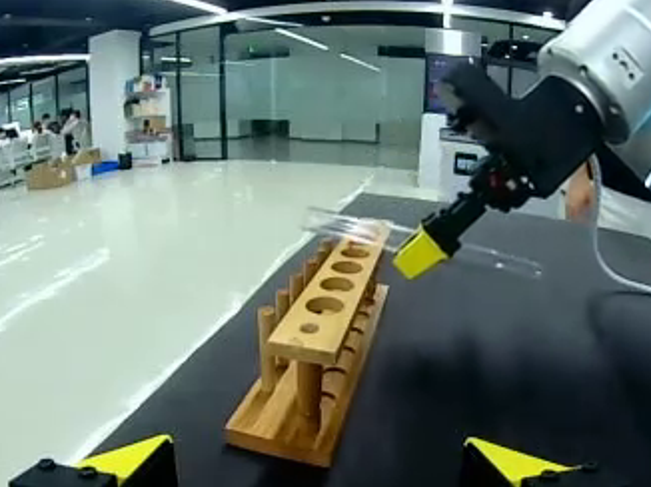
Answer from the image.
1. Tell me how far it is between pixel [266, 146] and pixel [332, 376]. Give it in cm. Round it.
598 centimeters.
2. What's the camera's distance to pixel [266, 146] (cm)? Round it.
602 centimeters.
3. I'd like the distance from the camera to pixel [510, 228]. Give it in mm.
771 millimeters.
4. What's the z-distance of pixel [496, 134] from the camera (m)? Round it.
0.27 meters.
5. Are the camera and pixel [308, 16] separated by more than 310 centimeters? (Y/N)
Y.
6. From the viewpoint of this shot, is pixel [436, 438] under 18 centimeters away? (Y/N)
N.
